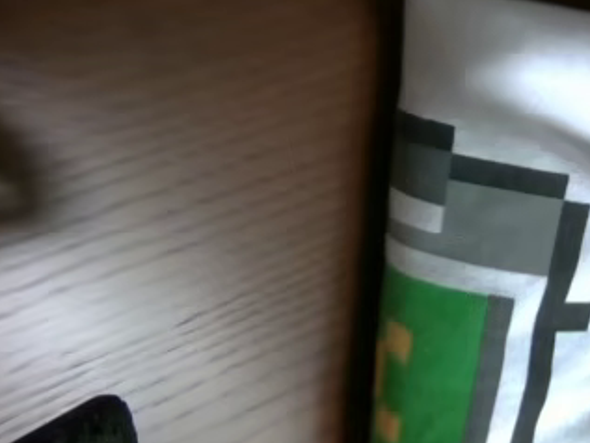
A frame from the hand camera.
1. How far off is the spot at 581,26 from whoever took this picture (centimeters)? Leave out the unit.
11.8
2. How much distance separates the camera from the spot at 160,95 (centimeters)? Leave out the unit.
12.4
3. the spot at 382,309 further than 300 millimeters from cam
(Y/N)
N
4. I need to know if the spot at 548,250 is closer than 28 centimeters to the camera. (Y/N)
Y
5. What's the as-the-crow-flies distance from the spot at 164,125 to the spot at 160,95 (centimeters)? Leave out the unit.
0.6
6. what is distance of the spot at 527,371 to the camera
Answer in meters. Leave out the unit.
0.139
